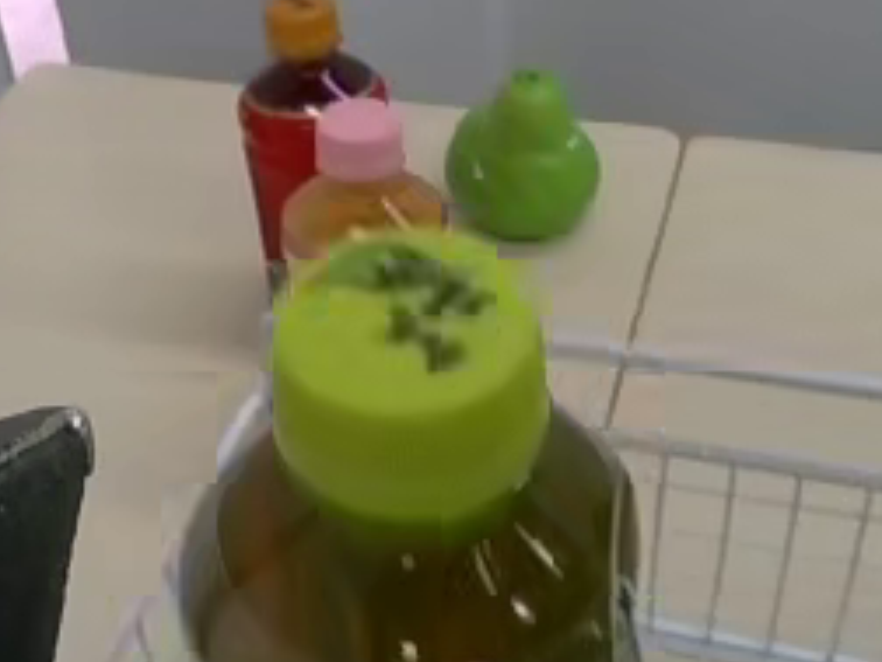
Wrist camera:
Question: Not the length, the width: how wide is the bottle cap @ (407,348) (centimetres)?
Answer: around 3 centimetres

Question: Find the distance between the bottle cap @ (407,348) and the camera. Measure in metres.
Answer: around 0.15 metres

